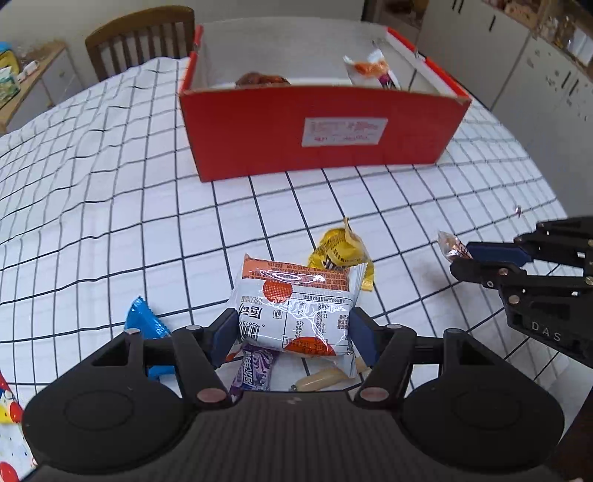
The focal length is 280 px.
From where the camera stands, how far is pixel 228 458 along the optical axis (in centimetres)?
3.8

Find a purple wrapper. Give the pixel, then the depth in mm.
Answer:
(254, 372), 179 mm

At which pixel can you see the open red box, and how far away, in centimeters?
(318, 133), 23.2 centimeters

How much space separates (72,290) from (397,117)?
347 mm

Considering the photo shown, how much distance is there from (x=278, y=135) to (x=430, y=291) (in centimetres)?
19.3

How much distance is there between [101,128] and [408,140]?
0.401 meters

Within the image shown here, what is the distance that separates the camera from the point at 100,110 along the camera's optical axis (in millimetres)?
325

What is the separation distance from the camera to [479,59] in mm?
1351

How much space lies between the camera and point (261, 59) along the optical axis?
33.0 cm

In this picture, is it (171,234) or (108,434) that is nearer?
(108,434)

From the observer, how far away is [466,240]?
255 mm

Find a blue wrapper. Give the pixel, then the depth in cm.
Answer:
(142, 322), 17.1 cm

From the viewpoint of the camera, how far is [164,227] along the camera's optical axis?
23.9cm

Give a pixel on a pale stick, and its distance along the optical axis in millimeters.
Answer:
[322,378], 182 millimeters

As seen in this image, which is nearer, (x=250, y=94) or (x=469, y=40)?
(x=250, y=94)

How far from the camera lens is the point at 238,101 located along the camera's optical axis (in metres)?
0.185

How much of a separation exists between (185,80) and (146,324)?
0.629 feet

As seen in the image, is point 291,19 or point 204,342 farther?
point 291,19

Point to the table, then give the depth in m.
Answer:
[111, 222], 0.236 m

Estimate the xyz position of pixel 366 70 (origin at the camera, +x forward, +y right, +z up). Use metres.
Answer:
(0.253, 0.082, 0.195)

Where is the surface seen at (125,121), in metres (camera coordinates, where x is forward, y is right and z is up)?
(0.312, -0.237, 0.178)

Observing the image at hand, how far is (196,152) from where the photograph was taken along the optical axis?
22.7 cm

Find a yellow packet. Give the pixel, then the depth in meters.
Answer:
(339,254), 0.197 meters
